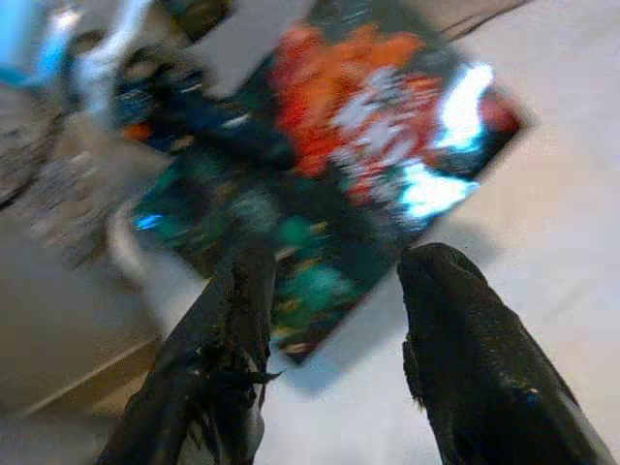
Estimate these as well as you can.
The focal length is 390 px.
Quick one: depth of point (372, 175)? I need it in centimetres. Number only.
22.8

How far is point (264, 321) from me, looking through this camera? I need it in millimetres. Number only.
84

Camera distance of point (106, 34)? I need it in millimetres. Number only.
210

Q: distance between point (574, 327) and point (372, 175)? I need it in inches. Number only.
6.8

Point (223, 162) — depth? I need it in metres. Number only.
0.234

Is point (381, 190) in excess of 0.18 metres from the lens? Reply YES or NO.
YES

